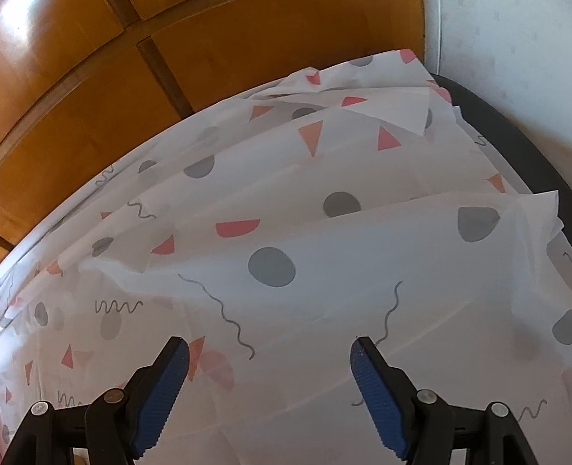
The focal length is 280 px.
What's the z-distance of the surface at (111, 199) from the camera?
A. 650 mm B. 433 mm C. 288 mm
C
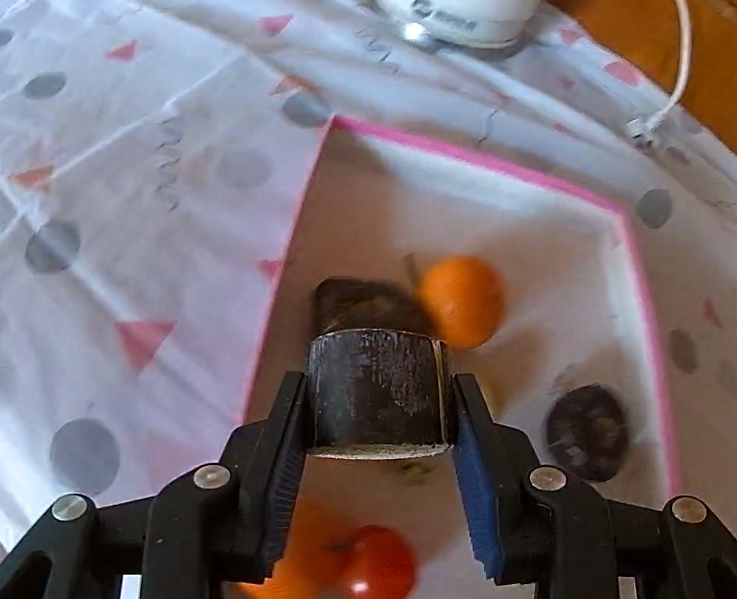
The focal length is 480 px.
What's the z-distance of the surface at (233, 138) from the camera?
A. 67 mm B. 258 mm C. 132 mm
B
